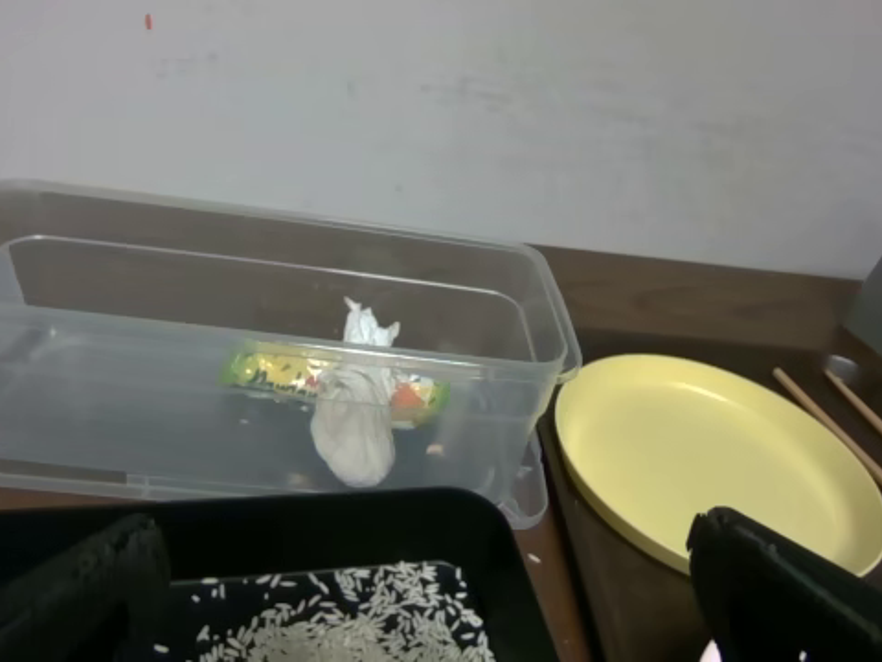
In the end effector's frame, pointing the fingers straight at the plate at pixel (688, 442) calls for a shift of 0.167 meters to the right and 0.156 meters down.
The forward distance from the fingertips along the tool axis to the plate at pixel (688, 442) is 0.237 meters.
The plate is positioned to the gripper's right.
